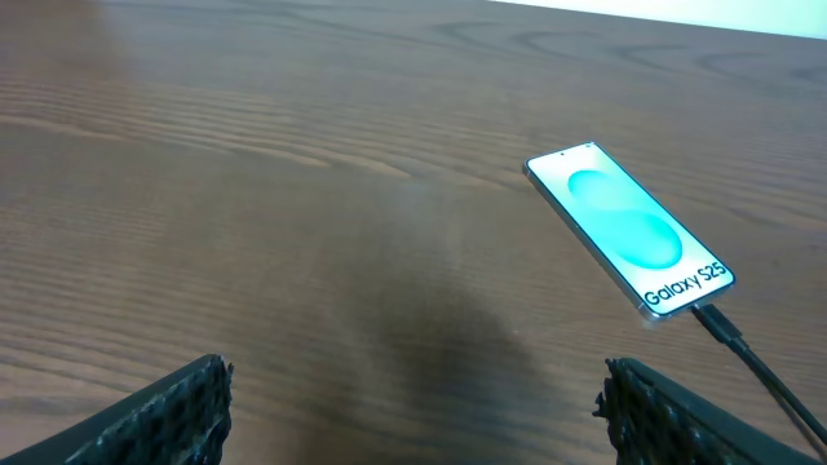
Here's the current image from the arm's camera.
<question>From end to end, how long is the phone? Roughly is fine. Use a full sentence.</question>
<answer>Along its longest axis, the phone measures 6 in.</answer>
